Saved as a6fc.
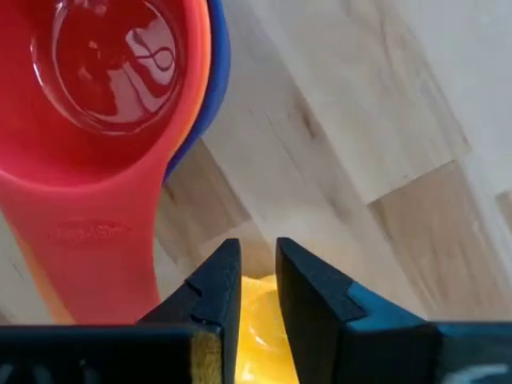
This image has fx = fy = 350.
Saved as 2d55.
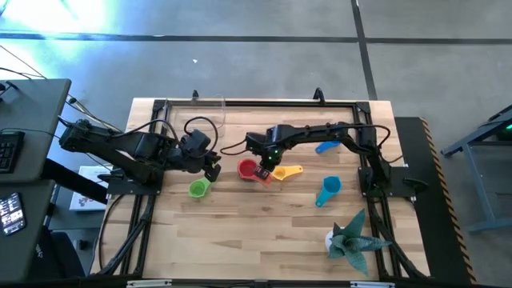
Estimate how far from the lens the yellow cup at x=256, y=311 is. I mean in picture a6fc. About 14.9 cm
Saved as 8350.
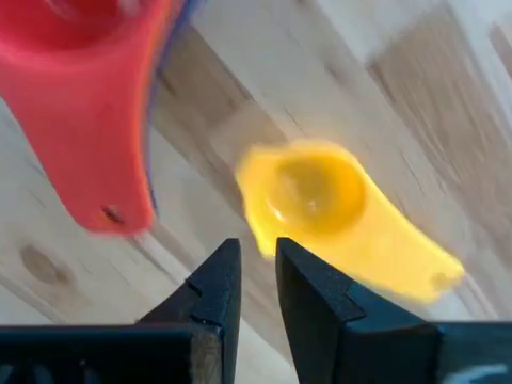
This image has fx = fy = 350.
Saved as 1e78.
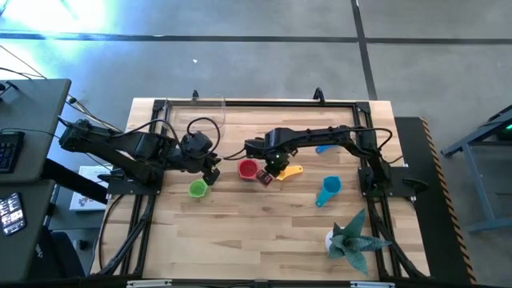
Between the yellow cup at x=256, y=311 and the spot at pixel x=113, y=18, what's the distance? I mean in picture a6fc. About 13.2 cm
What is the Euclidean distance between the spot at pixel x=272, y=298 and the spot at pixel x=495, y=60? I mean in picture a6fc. About 12.3 cm
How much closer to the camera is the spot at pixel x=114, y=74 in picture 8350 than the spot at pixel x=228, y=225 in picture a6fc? 6.0 cm
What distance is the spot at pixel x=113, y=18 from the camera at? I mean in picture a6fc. About 12.9 cm
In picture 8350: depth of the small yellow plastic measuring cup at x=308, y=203 About 16.6 cm
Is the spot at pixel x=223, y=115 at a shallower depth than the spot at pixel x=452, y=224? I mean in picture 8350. Yep
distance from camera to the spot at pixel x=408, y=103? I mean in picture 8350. About 15.8 cm
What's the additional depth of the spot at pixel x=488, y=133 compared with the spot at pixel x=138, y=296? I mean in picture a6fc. About 2.9 cm
